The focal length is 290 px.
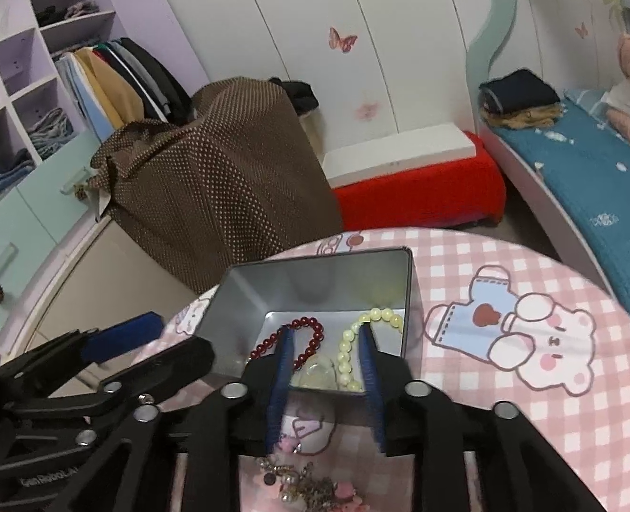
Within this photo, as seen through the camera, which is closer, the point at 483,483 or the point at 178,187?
the point at 483,483

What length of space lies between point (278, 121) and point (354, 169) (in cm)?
40.6

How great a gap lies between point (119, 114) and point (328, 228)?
0.91 meters

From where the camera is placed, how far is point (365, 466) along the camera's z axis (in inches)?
5.75

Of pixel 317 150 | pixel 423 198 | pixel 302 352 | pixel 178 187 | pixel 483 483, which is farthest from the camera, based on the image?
pixel 317 150

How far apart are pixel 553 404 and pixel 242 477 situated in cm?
21.8

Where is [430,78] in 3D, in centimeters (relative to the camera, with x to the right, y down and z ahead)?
(50.5, -79.1, 105.7)

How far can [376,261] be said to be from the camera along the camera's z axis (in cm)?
18.7

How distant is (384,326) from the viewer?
0.21 meters

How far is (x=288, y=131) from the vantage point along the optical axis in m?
0.89

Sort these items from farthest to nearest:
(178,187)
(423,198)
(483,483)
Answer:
(423,198) > (178,187) > (483,483)

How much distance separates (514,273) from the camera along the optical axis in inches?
7.79

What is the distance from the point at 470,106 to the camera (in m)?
1.10

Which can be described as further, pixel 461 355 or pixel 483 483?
pixel 461 355

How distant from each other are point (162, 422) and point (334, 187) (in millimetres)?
1146

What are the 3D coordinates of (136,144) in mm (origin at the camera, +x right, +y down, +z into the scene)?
(-553, -348, 739)

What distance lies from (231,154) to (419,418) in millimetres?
694

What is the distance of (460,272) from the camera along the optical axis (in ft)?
0.73

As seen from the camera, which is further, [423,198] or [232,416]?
[423,198]

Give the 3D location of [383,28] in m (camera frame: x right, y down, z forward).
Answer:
(0.277, -0.962, 0.935)

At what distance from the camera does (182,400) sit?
0.23 m

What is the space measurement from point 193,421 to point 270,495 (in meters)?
0.14

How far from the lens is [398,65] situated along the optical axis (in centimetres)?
104.6
